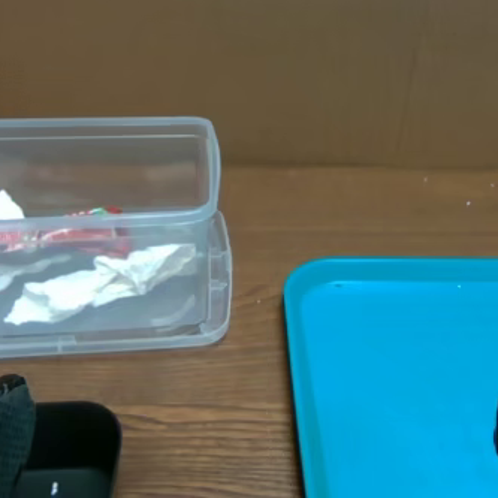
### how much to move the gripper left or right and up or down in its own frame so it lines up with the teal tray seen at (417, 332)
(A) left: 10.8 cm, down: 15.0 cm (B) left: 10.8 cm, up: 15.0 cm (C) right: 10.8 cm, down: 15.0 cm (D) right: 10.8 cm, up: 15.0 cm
(C) right: 10.8 cm, down: 15.0 cm

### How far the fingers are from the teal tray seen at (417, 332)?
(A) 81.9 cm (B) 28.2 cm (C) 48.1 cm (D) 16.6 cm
(B) 28.2 cm

